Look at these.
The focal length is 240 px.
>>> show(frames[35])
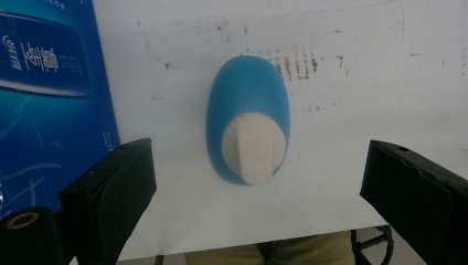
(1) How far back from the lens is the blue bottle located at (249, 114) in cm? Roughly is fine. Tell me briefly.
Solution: Looks like 12 centimeters.
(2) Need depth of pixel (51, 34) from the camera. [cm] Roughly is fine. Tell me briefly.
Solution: Looks like 20 centimeters.
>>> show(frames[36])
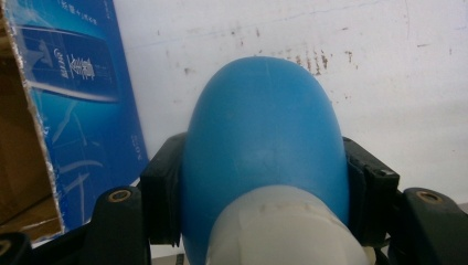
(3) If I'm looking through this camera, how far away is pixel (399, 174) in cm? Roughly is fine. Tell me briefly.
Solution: Depth: 34 centimeters.
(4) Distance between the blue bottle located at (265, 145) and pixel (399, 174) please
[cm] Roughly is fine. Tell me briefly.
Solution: About 36 centimeters apart.
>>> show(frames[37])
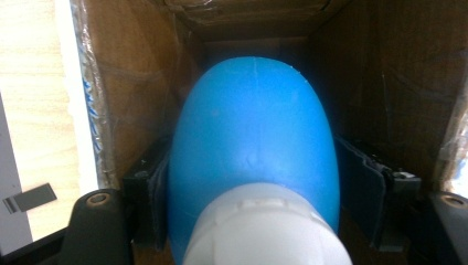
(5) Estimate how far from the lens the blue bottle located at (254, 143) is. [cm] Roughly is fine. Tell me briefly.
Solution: Somewhere near 7 centimeters.
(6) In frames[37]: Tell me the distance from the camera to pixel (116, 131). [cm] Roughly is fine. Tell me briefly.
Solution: 7 centimeters, roughly.
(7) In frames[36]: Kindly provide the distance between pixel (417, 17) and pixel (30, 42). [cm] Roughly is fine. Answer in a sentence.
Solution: The distance is about 41 centimeters.
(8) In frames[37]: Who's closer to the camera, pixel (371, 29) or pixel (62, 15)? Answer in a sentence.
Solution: Pixel (371, 29) sits closer.
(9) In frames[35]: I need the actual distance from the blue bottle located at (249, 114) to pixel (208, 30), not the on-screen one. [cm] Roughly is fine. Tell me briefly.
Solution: Roughly 20 centimeters.
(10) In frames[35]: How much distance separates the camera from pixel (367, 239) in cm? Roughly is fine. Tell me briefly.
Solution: Close to 100 centimeters.
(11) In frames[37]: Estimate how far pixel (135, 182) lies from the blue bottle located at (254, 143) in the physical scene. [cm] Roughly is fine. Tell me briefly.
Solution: Just about 3 centimeters.
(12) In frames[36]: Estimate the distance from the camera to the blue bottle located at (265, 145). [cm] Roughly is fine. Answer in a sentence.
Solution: Its depth is about 8 centimeters.
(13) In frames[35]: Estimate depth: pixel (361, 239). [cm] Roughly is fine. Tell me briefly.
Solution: Estimated at 100 centimeters.
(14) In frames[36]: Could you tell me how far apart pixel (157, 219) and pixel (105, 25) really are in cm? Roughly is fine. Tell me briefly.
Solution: About 27 centimeters, straight-line.
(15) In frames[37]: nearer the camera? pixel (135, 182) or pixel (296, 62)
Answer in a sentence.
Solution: Pixel (135, 182) sits closer.
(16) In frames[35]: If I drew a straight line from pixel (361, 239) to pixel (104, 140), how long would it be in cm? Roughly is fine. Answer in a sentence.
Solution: I'd say 110 centimeters.
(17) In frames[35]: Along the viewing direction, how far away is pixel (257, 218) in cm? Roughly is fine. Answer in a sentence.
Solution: That's 34 centimeters.
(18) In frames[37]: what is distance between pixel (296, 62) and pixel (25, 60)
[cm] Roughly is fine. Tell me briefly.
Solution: Looks like 26 centimeters.
